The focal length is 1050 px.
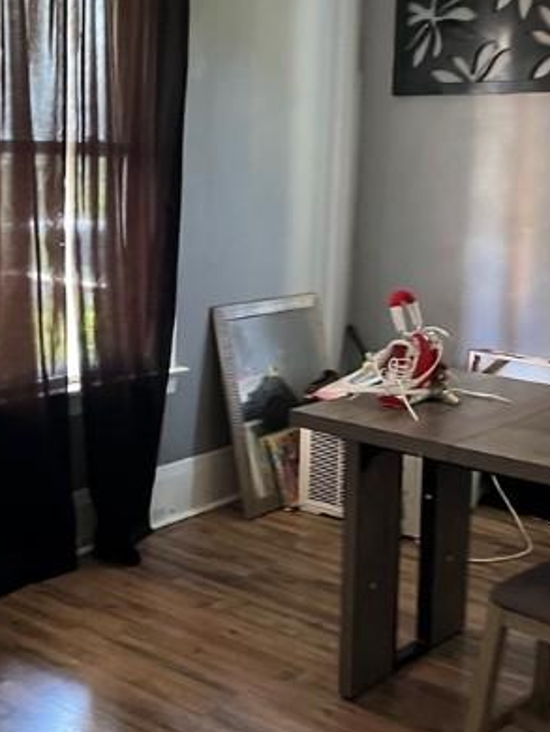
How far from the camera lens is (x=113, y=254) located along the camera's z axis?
336cm

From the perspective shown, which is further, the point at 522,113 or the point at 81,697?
the point at 522,113

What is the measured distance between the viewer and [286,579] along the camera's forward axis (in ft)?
11.2

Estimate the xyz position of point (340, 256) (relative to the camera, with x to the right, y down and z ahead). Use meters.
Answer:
(0.29, -0.48, 4.59)

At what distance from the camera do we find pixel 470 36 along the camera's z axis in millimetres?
4131

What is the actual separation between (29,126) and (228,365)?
1315 millimetres

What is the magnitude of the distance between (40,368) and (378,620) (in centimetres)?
126

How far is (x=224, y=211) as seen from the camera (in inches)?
156

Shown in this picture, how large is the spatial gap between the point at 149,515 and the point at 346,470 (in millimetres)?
1331

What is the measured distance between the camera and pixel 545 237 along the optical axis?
4094mm

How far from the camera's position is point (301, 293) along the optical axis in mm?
4390

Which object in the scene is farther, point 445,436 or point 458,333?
point 458,333

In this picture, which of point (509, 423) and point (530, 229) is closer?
point (509, 423)

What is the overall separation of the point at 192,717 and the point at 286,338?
1953 millimetres

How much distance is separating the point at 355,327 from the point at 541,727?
7.94 feet

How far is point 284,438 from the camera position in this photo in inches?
164

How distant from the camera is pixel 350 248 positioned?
4.63 meters

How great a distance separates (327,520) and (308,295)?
3.19ft

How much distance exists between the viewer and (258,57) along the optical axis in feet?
13.0

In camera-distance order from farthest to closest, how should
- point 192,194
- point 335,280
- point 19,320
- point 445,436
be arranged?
point 335,280 → point 192,194 → point 19,320 → point 445,436

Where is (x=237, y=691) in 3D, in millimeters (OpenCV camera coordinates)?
(-97, 828, 2709)

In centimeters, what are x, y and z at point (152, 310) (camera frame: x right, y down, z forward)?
(-42, -19, 356)

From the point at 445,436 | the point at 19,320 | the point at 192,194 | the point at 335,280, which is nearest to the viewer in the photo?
the point at 445,436
